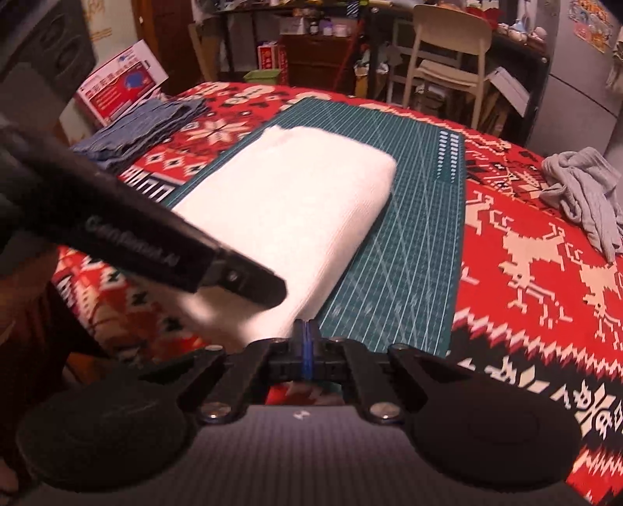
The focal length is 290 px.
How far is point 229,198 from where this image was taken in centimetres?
22.0

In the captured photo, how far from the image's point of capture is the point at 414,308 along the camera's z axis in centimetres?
20.1

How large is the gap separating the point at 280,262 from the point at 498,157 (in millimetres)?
413

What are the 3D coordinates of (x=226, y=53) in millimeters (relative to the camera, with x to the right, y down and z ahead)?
(-675, -1848, 2119)

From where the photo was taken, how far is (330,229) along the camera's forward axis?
0.646 feet

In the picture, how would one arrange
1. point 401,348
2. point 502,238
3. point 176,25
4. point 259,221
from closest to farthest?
point 401,348
point 259,221
point 502,238
point 176,25

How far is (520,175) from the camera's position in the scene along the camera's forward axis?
333 mm

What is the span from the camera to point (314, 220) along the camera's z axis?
20.0cm

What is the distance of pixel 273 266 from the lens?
6.98 inches

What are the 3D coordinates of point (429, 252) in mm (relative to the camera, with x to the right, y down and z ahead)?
(113, -2, 236)

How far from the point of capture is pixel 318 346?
10.4 cm

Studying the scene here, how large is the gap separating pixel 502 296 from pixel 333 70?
71.38 inches

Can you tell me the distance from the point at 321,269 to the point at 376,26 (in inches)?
65.37

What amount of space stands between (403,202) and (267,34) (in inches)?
94.51

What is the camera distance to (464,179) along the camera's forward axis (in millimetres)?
312

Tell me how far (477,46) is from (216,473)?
134.0 centimetres

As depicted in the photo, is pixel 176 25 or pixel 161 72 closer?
pixel 161 72

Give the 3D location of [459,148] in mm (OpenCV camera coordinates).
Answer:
(243, -164, 370)

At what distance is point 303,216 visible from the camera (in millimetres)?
202

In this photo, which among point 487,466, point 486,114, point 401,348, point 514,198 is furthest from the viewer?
point 486,114

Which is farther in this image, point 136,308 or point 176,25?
point 176,25

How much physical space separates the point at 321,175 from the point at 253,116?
287mm

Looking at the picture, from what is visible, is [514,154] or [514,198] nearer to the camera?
[514,198]
